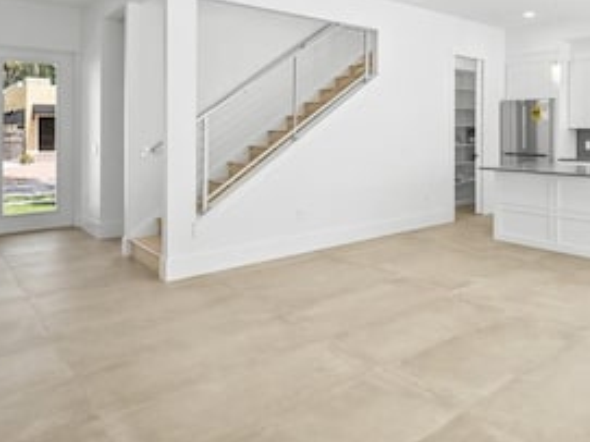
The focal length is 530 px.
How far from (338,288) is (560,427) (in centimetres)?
260

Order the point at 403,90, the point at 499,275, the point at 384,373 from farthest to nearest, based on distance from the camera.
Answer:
the point at 403,90 → the point at 499,275 → the point at 384,373

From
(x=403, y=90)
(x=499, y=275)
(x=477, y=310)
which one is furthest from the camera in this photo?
(x=403, y=90)

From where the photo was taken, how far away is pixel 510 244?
5.91 m

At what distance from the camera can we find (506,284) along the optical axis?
4.51 metres

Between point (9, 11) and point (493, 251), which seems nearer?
point (493, 251)

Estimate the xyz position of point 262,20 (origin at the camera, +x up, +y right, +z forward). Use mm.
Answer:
(2706, -409, 7269)

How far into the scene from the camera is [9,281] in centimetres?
591

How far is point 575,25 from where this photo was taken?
22.2 feet

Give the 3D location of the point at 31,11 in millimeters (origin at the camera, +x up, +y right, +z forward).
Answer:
(2883, -3366, 8093)

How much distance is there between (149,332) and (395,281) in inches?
75.8

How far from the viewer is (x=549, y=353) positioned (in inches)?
123

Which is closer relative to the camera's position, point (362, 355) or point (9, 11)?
point (362, 355)

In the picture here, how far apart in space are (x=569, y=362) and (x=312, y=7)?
4578 millimetres

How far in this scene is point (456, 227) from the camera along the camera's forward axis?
23.6ft

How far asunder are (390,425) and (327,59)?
5.95 meters

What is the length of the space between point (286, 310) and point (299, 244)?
190 centimetres

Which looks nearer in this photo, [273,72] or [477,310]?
[477,310]

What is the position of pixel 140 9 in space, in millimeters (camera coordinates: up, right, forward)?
(2408, -1653, 6425)

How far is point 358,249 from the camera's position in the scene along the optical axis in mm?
6262

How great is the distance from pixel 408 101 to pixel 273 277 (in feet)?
9.99

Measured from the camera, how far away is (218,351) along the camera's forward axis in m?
3.77

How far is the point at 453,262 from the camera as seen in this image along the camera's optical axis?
17.6 feet
